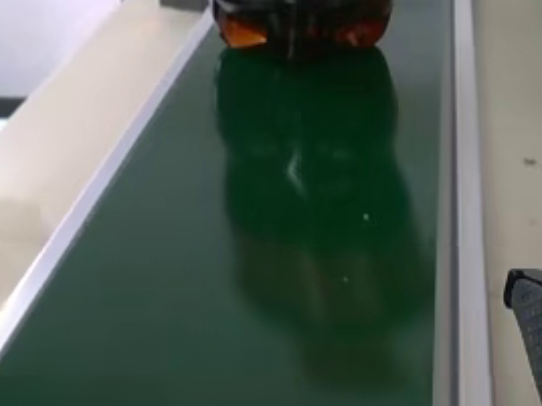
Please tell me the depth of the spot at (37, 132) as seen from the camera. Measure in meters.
0.407 m
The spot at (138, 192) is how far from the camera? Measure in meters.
0.198 m
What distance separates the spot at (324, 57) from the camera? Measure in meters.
0.265 m
